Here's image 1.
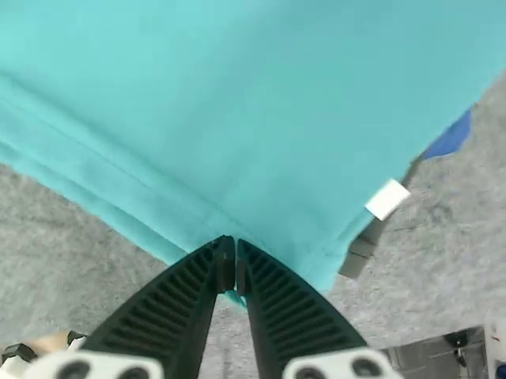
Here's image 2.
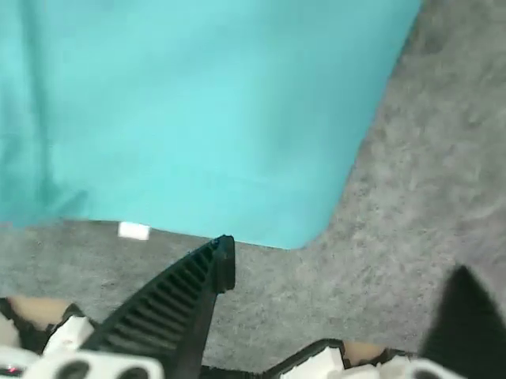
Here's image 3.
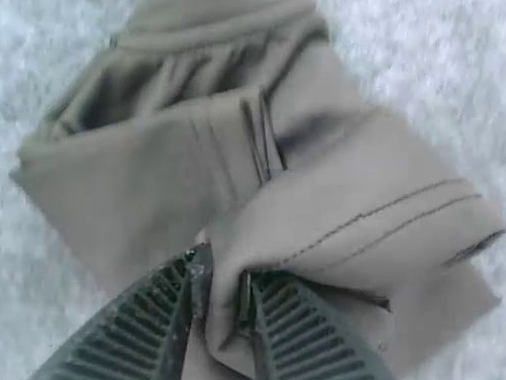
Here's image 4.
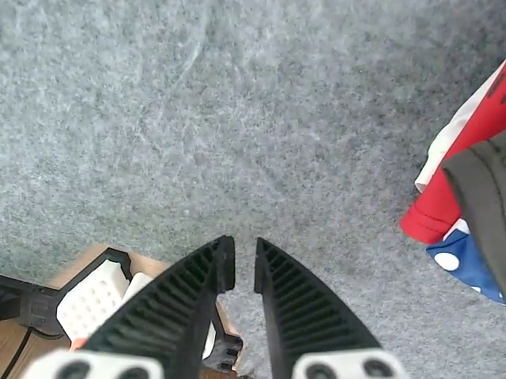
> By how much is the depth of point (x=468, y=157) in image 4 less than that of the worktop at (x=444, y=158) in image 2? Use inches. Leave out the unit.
1.6
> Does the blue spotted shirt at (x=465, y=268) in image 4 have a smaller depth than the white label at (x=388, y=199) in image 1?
No.
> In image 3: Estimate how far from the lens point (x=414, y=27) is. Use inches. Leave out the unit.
7.4
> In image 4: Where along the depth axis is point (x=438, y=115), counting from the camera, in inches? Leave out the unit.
7.6
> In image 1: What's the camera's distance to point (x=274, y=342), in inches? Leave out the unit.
3.3
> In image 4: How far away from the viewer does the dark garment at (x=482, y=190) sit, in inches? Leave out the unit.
5.4
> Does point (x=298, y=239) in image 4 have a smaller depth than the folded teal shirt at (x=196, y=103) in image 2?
No.
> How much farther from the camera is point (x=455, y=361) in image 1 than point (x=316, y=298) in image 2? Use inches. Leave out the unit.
43.2
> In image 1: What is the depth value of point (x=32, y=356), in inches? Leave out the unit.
10.5
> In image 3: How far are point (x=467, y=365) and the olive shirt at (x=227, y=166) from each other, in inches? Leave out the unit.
6.2
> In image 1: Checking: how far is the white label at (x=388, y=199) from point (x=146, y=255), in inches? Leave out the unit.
6.7
